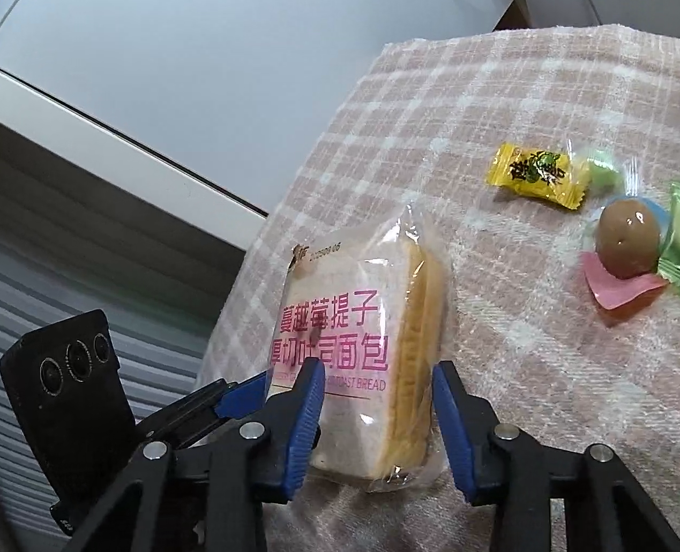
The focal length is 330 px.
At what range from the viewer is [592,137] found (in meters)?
0.11

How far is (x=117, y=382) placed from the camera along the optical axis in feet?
0.53

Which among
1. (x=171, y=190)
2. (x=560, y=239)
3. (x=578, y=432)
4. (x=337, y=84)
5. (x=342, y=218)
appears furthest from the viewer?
(x=337, y=84)

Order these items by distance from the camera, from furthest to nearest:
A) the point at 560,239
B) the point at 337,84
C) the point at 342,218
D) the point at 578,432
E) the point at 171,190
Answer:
the point at 337,84
the point at 171,190
the point at 342,218
the point at 560,239
the point at 578,432

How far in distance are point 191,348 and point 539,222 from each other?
1.639 feet

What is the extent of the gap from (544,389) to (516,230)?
6.9cm

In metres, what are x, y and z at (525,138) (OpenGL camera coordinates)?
(0.092, 0.071, -0.137)

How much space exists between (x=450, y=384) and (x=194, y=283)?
42.9 cm

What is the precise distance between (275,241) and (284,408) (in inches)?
8.04

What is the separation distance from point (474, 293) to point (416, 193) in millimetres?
74

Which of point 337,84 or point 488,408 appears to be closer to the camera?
point 488,408

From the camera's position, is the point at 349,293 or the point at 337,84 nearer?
the point at 349,293

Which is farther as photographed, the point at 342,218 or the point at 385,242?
the point at 342,218

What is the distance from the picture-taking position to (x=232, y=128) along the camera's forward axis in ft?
0.91

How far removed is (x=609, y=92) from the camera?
105 mm

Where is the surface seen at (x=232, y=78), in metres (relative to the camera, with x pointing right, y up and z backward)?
(-0.105, 0.183, -0.258)

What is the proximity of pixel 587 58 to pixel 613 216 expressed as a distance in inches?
4.73

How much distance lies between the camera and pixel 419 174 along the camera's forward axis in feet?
0.60

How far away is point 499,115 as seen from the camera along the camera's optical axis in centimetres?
15.4

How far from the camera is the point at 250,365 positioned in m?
0.24

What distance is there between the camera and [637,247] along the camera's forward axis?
7.6cm

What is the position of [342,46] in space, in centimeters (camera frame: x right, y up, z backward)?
(-0.4, 24.8, -29.5)

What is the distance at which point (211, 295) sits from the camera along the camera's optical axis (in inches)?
18.31
